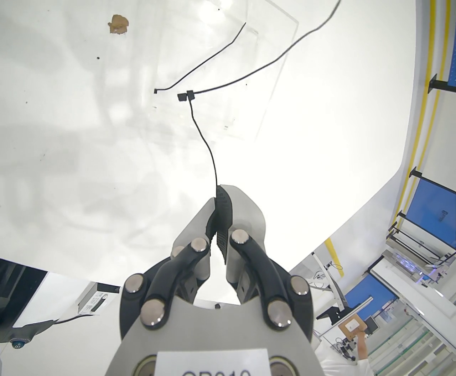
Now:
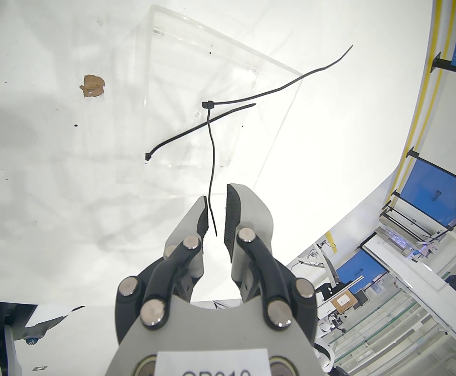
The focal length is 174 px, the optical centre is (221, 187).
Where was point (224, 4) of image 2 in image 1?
out of view
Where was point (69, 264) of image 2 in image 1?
[67, 212]
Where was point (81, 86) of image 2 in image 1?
[109, 23]
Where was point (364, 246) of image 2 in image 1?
[371, 270]
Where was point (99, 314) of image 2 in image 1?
[89, 330]
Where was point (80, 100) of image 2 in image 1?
[106, 35]
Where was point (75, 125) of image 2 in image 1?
[98, 57]
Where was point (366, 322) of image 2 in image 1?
[376, 354]
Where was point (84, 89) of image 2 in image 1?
[111, 27]
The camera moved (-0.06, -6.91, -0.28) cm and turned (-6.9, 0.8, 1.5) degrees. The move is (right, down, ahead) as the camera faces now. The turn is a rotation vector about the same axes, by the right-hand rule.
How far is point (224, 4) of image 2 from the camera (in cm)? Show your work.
Same point in image 1: out of view, so can't triangulate
Depth ≈ 10.5 cm
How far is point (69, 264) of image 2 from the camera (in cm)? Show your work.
Same point in image 1: (67, 212)
Lens distortion: small
With the camera's turn undone = (67, 212) rotated by (6.9, -0.8, -1.5) degrees = (65, 195)
Parallax in y = 195 - 264 = -69 px
Pixels from centre = 195 - 187 = 8 px
Depth = (focal length × move down - pixels from centre × move ahead) / parallax = (174 × (-6.91) - 8 × (-0.28)) / (-69) = (-1202.34 - (-2.24)) / (-69) = -1200.1 / (-69) = 17.4 cm
